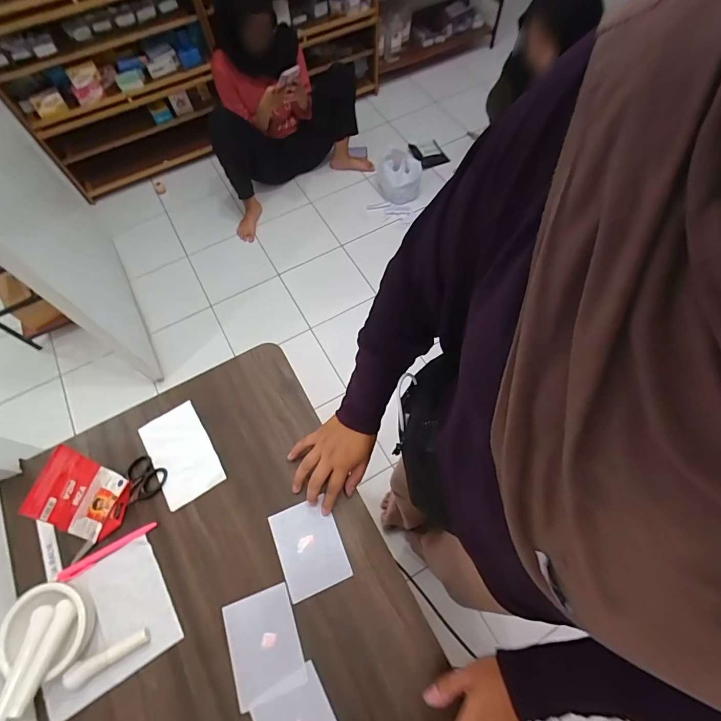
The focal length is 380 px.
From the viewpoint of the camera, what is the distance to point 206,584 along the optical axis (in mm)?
499

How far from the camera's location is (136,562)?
511mm

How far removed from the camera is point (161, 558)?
51.4 centimetres

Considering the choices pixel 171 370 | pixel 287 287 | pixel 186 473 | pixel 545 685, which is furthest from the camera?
pixel 287 287

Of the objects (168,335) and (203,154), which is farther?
(203,154)

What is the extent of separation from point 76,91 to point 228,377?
174.2 centimetres

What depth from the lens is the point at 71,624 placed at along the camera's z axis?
458 millimetres

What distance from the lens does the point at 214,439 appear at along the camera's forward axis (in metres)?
0.57

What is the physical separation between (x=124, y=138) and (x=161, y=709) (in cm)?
209.7

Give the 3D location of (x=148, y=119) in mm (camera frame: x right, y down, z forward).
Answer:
(-948, -1081, 1710)

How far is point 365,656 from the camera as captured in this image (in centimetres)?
46.5

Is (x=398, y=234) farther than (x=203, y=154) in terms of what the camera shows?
No

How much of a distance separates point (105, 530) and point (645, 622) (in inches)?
23.40

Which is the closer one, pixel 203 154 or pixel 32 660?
pixel 32 660

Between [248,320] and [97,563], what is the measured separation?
3.932 ft

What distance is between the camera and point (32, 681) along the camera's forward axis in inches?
16.18

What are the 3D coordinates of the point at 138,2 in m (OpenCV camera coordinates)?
(-0.868, -1.397, 1.490)

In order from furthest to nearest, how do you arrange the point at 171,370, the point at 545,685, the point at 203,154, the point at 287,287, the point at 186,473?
1. the point at 203,154
2. the point at 287,287
3. the point at 171,370
4. the point at 186,473
5. the point at 545,685

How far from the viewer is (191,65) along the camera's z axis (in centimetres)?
173.0

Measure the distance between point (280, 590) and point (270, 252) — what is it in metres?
1.39

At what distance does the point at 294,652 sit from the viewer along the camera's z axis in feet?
1.53

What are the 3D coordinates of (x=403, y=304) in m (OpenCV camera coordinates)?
(0.049, -0.063, 0.435)

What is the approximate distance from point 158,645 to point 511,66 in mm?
1913
